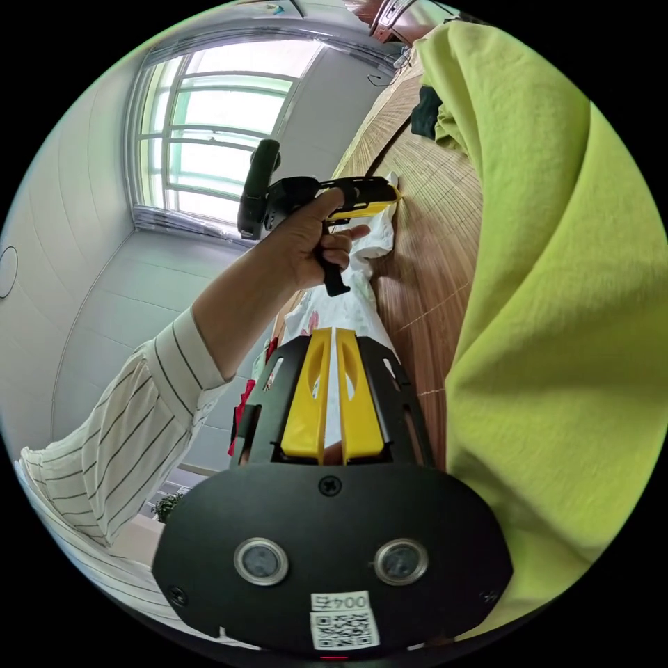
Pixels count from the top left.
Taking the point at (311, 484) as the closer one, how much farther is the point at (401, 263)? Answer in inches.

6.5

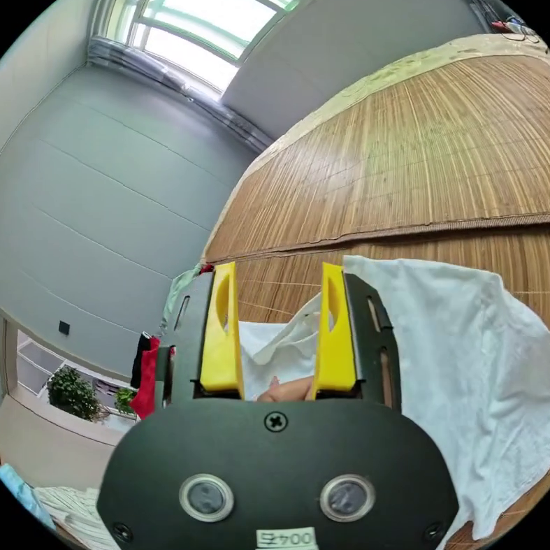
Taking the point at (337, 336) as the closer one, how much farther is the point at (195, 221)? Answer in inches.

66.0

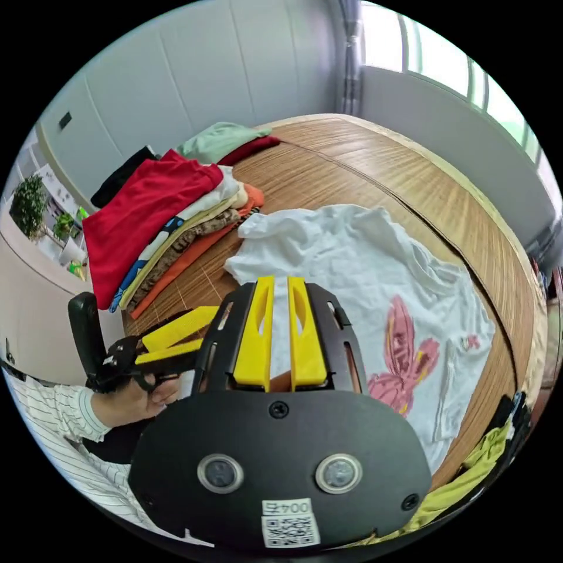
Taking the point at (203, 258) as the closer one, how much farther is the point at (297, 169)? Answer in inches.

3.9

